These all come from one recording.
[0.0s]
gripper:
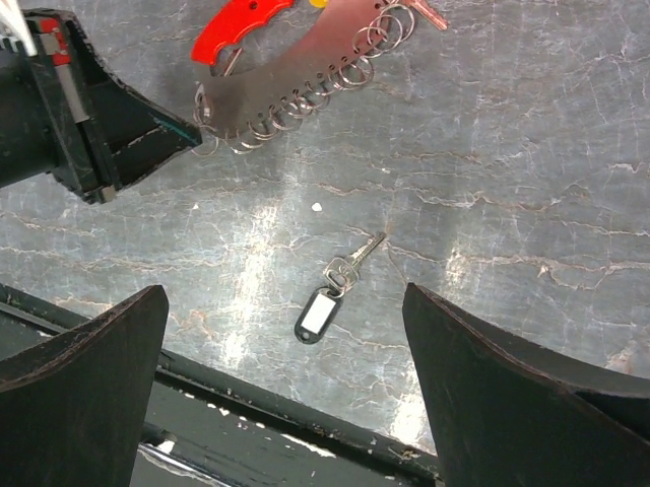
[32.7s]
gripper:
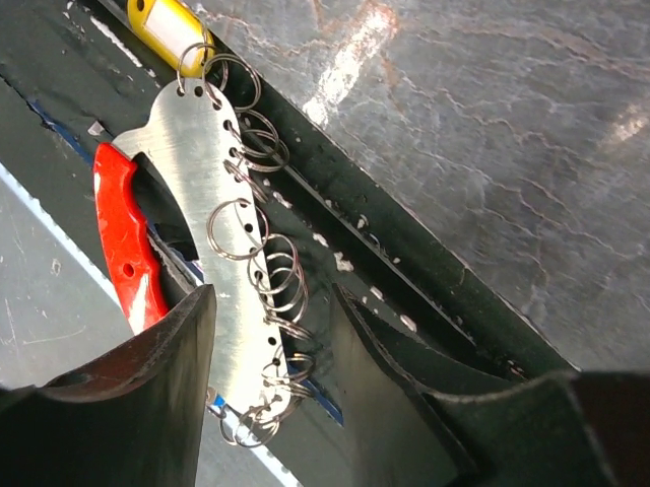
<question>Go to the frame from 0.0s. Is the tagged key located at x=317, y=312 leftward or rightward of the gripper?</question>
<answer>right</answer>
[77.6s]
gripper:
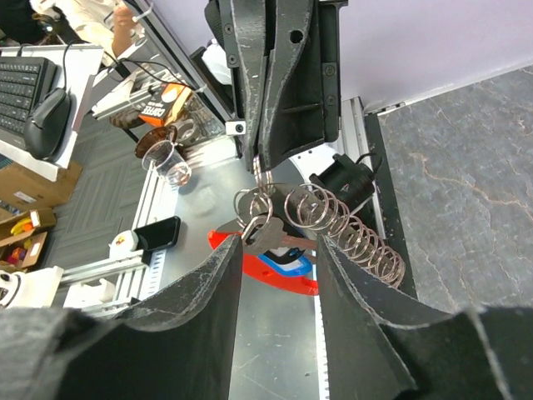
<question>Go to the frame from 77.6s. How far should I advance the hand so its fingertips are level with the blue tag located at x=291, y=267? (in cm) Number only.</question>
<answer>2.4</answer>
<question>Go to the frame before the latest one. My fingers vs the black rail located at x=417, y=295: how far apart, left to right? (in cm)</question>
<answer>right by 5.6</answer>
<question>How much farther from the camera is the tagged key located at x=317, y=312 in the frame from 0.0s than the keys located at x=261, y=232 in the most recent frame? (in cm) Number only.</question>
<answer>15.0</answer>
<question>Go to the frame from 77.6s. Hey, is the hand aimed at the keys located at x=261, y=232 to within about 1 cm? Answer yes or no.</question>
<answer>No</answer>
